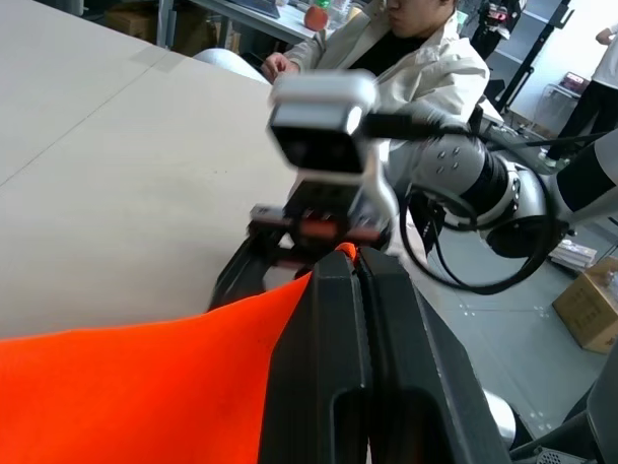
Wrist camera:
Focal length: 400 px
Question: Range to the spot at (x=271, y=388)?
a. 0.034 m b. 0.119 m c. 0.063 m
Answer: c

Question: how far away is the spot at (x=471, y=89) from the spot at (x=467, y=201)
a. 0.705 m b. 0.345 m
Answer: a

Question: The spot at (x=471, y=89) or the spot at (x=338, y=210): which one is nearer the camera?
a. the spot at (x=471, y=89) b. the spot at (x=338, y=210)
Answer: b

